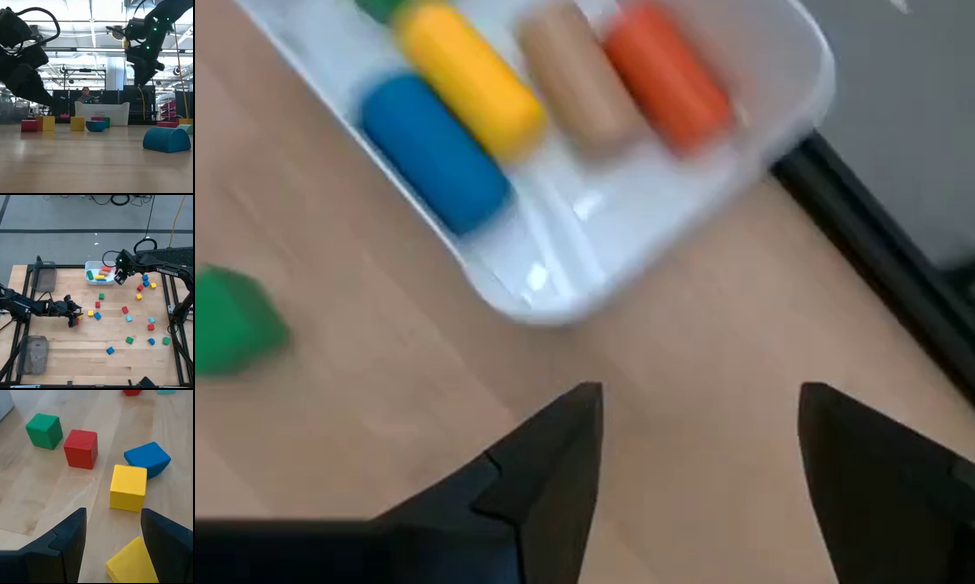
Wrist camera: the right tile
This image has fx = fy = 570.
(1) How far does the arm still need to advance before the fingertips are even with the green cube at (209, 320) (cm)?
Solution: 9.0 cm.
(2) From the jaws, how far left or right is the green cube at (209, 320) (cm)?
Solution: Left: 16.5 cm.
